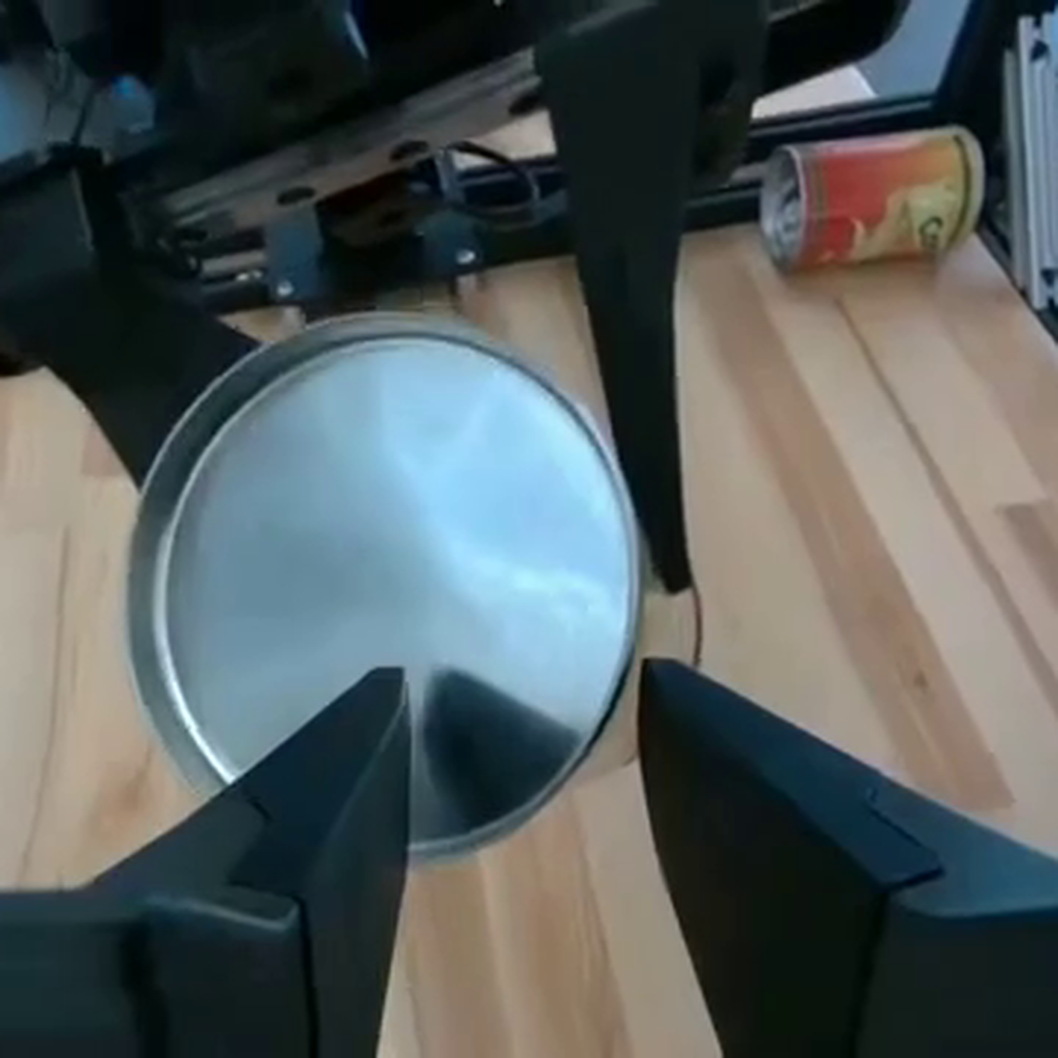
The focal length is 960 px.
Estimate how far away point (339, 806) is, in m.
0.070
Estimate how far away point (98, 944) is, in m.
0.035
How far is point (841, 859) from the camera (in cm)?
6.3
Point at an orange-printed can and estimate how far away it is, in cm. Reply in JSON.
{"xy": [871, 201], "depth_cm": 52.1}
